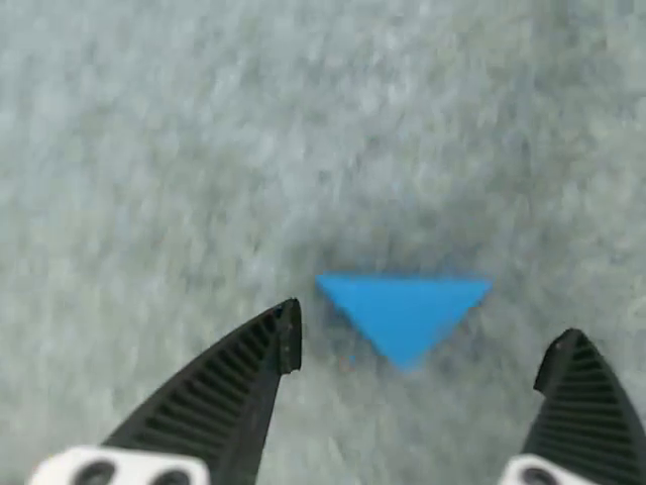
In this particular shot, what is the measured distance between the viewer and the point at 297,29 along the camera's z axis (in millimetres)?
133

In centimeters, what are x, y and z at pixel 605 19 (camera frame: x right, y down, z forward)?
(8.4, -6.9, 14.1)

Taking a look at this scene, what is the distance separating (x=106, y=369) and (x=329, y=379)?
0.07 meters

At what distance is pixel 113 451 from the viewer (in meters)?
0.07

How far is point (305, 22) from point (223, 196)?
0.06 meters

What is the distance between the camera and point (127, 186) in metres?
0.13

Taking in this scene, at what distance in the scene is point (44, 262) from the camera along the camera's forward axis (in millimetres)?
130

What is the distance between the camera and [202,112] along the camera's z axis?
0.13 meters

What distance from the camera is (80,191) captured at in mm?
130

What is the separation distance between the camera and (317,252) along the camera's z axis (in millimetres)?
138

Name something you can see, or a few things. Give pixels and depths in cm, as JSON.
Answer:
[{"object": "grey carpet", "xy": [202, 120], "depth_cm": 13.2}]

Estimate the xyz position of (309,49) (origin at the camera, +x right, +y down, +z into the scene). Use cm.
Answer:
(-0.7, -5.7, 13.4)

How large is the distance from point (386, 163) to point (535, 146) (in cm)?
4.7

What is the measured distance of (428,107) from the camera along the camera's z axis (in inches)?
5.45

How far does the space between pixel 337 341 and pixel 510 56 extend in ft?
0.33
